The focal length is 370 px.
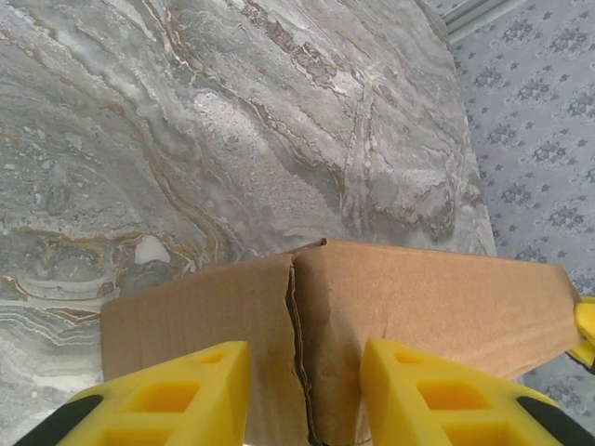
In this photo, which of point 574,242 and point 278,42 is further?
point 574,242

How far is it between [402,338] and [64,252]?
178 millimetres

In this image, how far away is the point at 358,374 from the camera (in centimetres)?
9.3

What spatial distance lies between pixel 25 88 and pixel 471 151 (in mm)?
630

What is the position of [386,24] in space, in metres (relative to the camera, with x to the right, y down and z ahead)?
(0.118, -0.280, 0.509)

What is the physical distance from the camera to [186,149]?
254 mm

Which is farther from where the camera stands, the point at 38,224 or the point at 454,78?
the point at 454,78

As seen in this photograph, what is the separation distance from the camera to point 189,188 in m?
0.250

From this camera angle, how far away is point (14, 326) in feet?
0.563

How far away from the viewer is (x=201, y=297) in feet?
0.405

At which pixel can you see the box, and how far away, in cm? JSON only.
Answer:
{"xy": [417, 297], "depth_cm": 12.1}

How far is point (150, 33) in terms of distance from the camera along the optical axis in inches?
9.95

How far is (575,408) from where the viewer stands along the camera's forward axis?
595 mm

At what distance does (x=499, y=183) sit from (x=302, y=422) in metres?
0.706

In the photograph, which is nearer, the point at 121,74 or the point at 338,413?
the point at 338,413

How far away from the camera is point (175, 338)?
13.5 cm

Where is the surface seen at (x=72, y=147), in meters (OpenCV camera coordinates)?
(-0.130, -0.043, 0.204)

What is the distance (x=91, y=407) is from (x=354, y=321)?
6.1 cm
